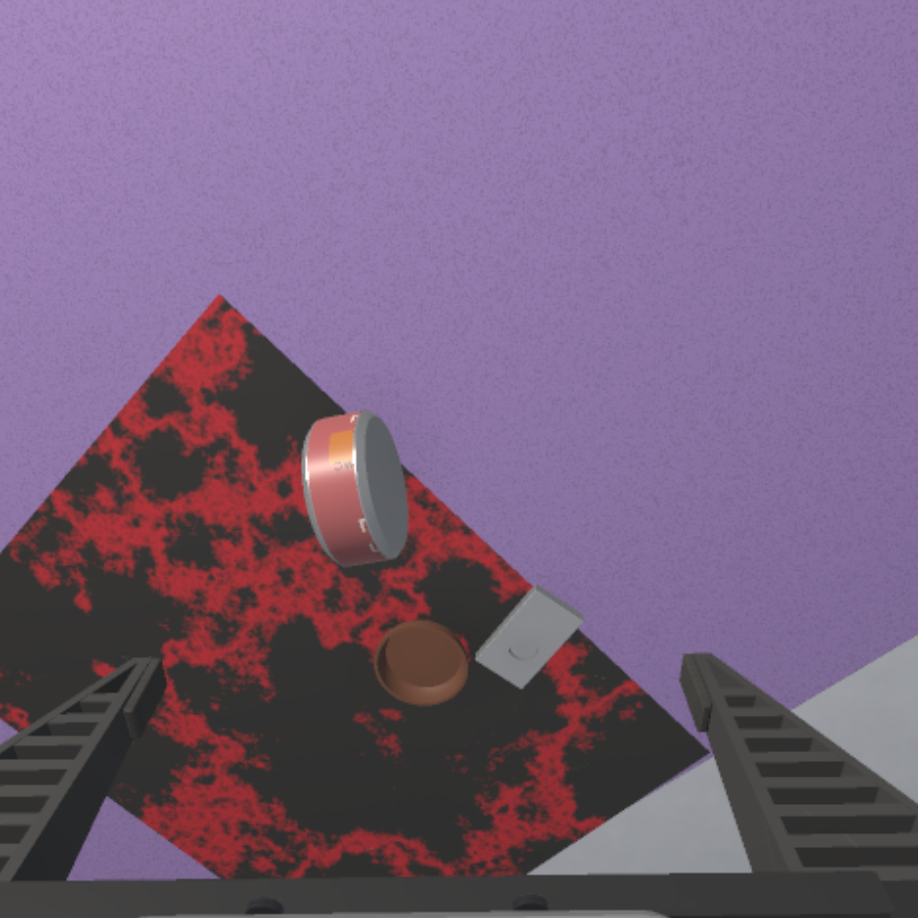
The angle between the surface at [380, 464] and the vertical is 0 degrees.
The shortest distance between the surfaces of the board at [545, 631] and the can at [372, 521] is 9.4 centimetres.
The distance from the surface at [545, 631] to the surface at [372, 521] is 16.2 centimetres.
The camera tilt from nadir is 21 degrees.
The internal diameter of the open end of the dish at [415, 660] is 5.9 centimetres.
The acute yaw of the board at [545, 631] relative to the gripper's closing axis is 55 degrees.
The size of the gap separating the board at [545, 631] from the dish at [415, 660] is 0.5 centimetres.
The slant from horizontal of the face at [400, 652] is 0 degrees.
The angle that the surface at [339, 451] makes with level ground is 49 degrees.
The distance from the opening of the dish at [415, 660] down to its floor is 1.2 centimetres.
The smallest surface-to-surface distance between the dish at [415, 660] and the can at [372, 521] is 7.1 centimetres.
